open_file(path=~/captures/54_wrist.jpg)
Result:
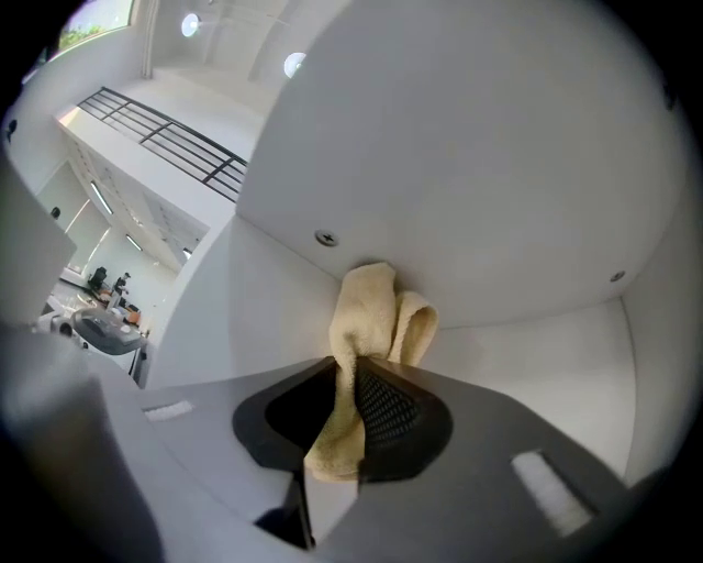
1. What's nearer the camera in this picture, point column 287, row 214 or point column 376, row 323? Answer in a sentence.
Checking point column 287, row 214 against point column 376, row 323, the one with less depth is point column 287, row 214.
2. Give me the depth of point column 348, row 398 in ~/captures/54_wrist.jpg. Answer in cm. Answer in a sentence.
The camera is separated from point column 348, row 398 in ~/captures/54_wrist.jpg by 10.1 cm.
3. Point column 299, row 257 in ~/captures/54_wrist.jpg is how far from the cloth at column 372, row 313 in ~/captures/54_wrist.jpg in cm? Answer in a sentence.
Going straight from the cloth at column 372, row 313 in ~/captures/54_wrist.jpg to point column 299, row 257 in ~/captures/54_wrist.jpg covers 6.5 cm.
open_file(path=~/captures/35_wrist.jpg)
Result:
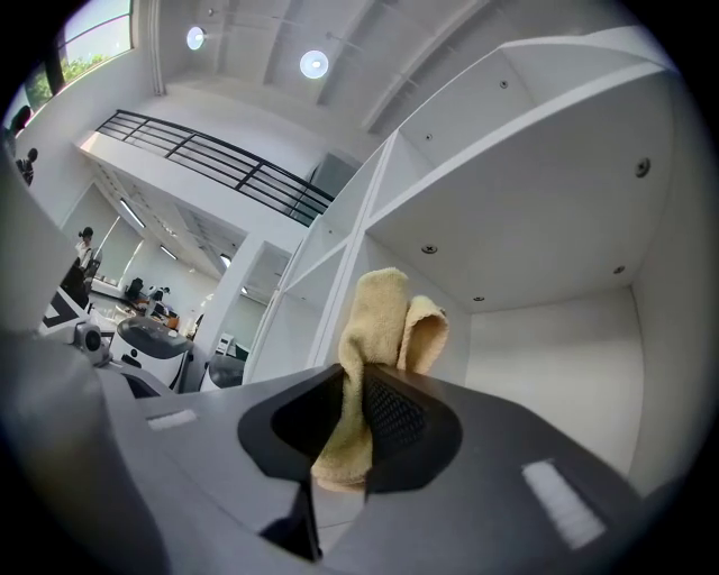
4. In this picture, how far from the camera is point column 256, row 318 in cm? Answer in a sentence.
The estimated depth of point column 256, row 318 from the camera is 528.9 cm.
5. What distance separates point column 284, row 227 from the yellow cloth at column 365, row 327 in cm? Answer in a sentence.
The distance from point column 284, row 227 to the yellow cloth at column 365, row 327 is 224.0 cm.
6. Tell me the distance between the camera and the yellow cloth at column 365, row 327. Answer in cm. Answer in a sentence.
The range from the camera to the yellow cloth at column 365, row 327 is 11.3 cm.
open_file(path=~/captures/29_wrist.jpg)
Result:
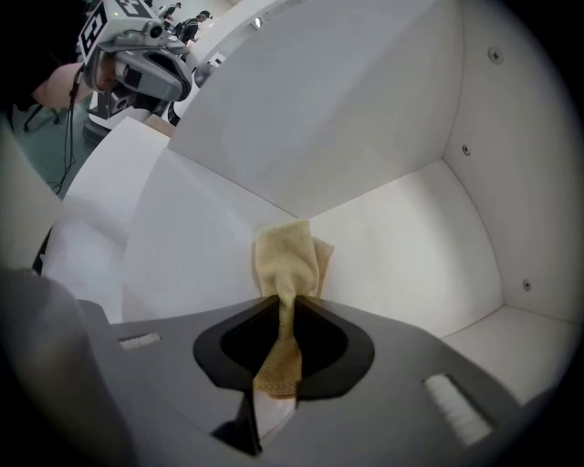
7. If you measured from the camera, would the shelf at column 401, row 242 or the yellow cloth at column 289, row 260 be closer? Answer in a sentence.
In the depth comparison of the shelf at column 401, row 242 and the yellow cloth at column 289, row 260, the closer one is the yellow cloth.
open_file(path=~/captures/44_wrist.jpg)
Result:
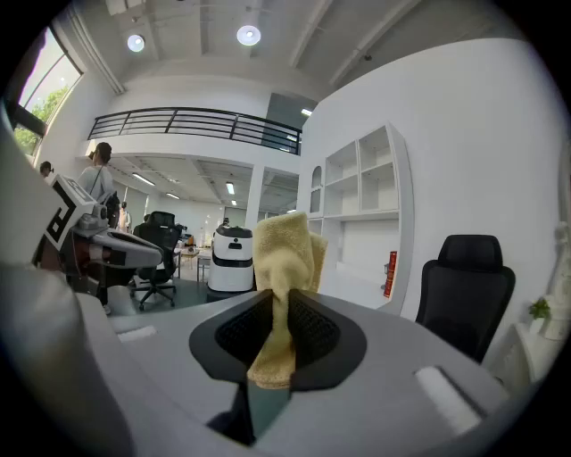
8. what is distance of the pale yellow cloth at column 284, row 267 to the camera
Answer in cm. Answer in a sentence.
The distance from the camera to the pale yellow cloth at column 284, row 267 is 10.7 cm.
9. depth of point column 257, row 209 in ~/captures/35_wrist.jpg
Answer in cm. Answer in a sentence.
The estimated depth of point column 257, row 209 in ~/captures/35_wrist.jpg from the camera is 187.7 cm.
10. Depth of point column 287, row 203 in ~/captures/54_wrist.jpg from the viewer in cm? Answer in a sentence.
The camera sees point column 287, row 203 in ~/captures/54_wrist.jpg at a depth of 7.5 cm.
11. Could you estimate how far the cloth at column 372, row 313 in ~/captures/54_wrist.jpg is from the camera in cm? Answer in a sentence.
As far as I can tell, the cloth at column 372, row 313 in ~/captures/54_wrist.jpg is 11.2 cm from the camera.
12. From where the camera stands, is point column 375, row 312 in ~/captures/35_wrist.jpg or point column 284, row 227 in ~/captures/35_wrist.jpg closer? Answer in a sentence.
Comparing how far point column 375, row 312 in ~/captures/35_wrist.jpg and point column 284, row 227 in ~/captures/35_wrist.jpg are from the camera, the nearer is point column 375, row 312 in ~/captures/35_wrist.jpg.
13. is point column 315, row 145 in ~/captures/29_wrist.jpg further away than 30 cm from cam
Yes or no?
No
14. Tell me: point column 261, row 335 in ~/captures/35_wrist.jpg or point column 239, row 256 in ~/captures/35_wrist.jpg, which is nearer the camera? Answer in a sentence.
Of point column 239, row 256 in ~/captures/35_wrist.jpg and point column 261, row 335 in ~/captures/35_wrist.jpg, the one nearer the lens is point column 261, row 335 in ~/captures/35_wrist.jpg.
